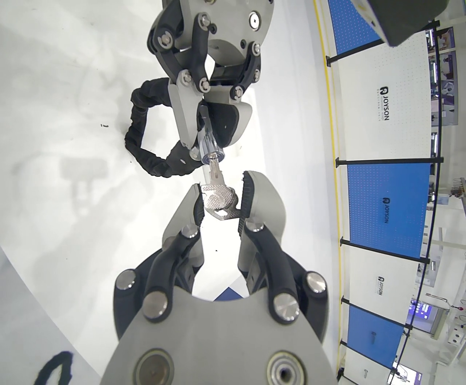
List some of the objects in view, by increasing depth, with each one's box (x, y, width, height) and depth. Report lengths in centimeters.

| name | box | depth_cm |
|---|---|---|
| blue partition panel | [214, 287, 28, 14] | 59.4 |
| blue partition panel | [328, 0, 52, 54] | 208.5 |
| white partition panel | [337, 32, 94, 128] | 216.9 |
| blue partition panel | [347, 164, 83, 94] | 257.2 |
| white partition panel | [345, 246, 73, 78] | 285.1 |
| blue partition panel | [347, 306, 56, 62] | 312.8 |

